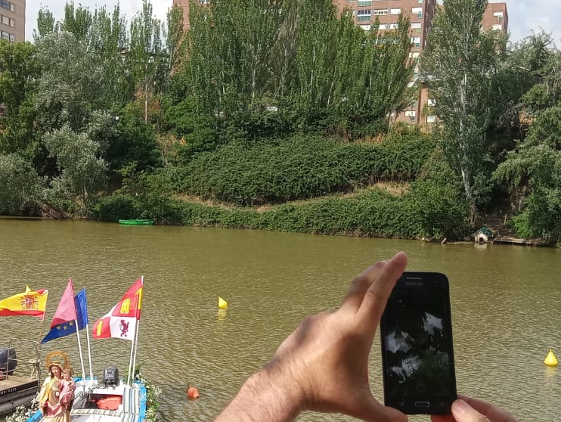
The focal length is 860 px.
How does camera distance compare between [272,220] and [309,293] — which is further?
[272,220]

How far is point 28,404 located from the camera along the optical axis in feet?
42.8

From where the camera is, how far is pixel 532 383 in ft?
53.7

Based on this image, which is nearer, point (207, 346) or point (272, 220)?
point (207, 346)

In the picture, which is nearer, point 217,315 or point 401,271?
point 401,271

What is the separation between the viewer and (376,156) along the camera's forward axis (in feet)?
160

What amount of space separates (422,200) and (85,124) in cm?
1873

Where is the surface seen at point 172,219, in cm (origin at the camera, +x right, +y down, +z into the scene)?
(-593, 47, 4702)

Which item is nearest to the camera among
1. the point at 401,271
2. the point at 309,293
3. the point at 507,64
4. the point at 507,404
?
the point at 401,271

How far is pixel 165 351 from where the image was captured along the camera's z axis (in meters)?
16.9

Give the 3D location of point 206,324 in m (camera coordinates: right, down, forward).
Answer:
(-1.68, 2.60, 19.50)

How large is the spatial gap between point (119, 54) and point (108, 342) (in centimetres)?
4536

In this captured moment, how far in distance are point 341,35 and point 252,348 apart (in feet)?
129

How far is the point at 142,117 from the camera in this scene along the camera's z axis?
5690cm

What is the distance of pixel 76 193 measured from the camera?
45.7 meters

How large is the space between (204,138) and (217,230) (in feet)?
32.1

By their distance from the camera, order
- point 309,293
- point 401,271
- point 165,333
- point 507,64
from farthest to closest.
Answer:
point 507,64 → point 309,293 → point 165,333 → point 401,271

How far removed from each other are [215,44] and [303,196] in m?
12.9

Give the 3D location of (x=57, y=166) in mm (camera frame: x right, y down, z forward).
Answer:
(-12399, -2550, 47058)

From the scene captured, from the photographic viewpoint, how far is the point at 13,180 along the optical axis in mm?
44350

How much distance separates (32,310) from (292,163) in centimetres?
3673

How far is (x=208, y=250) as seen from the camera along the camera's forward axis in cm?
3437

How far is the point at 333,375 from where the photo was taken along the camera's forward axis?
1117 millimetres
